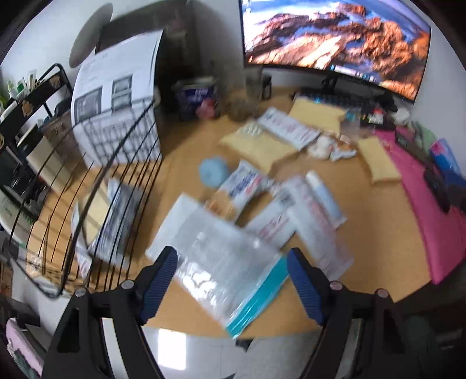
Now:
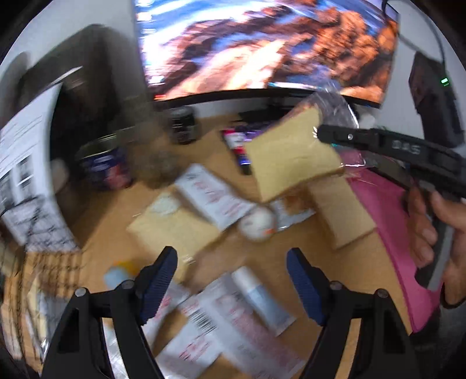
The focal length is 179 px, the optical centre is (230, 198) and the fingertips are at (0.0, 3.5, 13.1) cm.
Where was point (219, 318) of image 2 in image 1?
[297, 198]
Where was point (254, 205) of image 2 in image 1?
[320, 134]
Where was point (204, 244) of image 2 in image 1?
[284, 154]
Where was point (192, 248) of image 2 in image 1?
[275, 156]
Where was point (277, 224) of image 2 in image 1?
[332, 155]
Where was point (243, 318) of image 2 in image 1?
[313, 203]
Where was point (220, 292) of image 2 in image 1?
[298, 181]
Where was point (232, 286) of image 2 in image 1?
[305, 181]
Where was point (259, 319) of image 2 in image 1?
[323, 210]
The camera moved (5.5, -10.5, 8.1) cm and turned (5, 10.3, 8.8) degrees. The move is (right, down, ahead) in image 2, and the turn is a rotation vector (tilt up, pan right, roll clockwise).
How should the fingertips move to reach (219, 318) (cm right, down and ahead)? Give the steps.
Same point in image 1: (297, 198)
Lens distortion: too large to triangulate
Depth by eye ≈ 14.3 cm
Right of the camera ≈ -1.1 cm
Down from the camera ≈ 11.5 cm
Offset = (right, down, depth) - fingertips = (-1.1, 11.5, 14.3) - (0.0, 3.5, 13.1) = (-1.1, 8.0, 1.2) cm
Would closing now pinch that exact spot? no
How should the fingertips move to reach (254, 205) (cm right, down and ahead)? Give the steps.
Same point in image 1: (320, 134)
Lens distortion: too large to triangulate
Depth by eye ≈ 21.1 cm
Right of the camera = (x - centre x) · depth / focal length = (254 - 230) · 21.1 / 179 = 2.8 cm
Down from the camera = (y - centre y) · depth / focal length = (205 - 198) · 21.1 / 179 = 0.8 cm
Offset = (right, down, depth) - fingertips = (2.8, 0.8, 21.1) - (0.0, 3.5, 13.1) = (2.8, -2.7, 8.0) cm
Would closing now pinch that exact spot? no
